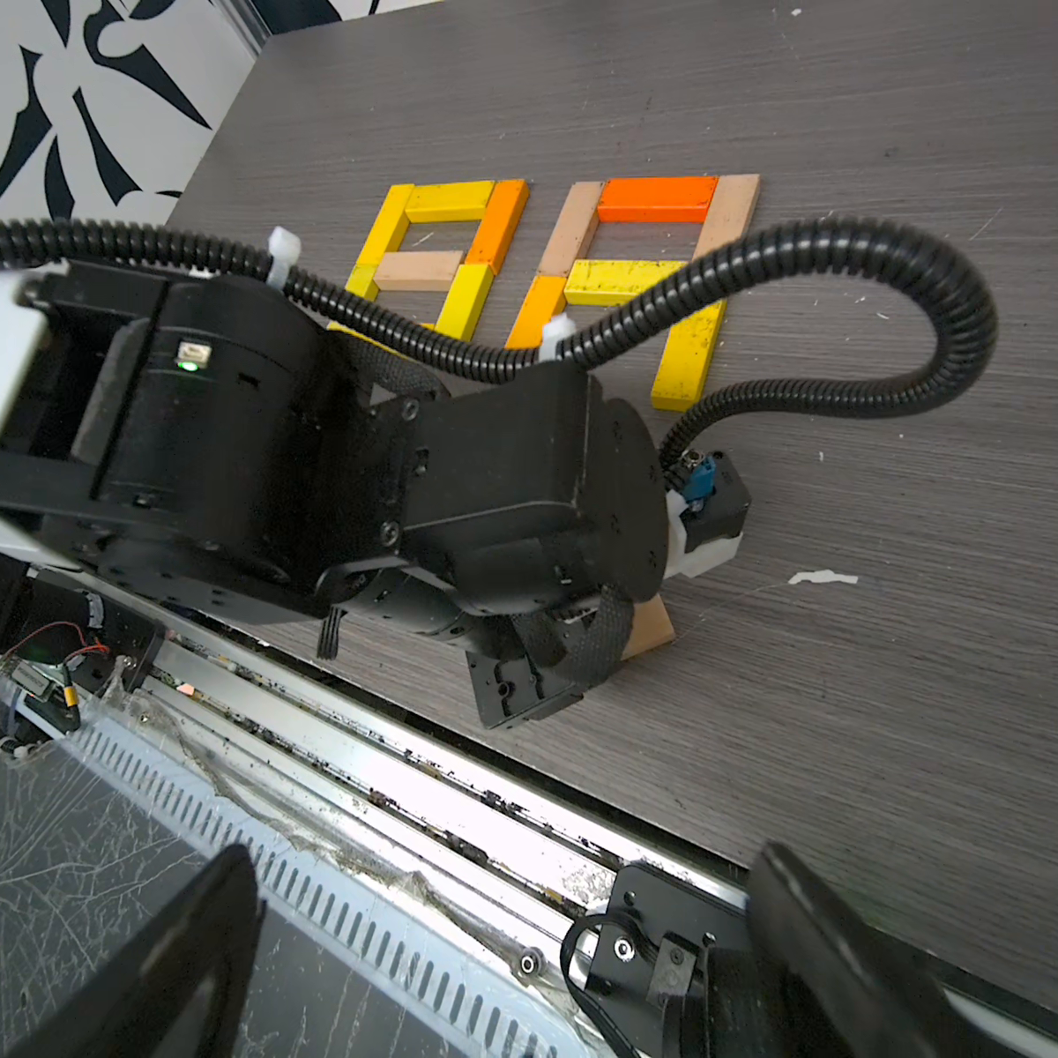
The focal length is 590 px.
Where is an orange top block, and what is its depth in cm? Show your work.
Location: (652, 200)
Edge pixels: (599, 200), (711, 200)
Span in pixels = 711 − 599 = 112 px
Actual span ≈ 8.6 cm
Distance from the camera = focal length × actual span / span in pixels = 590 × 8.6 / 112 = 45.3 cm
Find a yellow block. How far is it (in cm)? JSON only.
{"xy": [441, 204], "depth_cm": 54.5}
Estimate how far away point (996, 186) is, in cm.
36.2
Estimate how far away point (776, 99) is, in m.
0.450
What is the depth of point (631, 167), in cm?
48.5
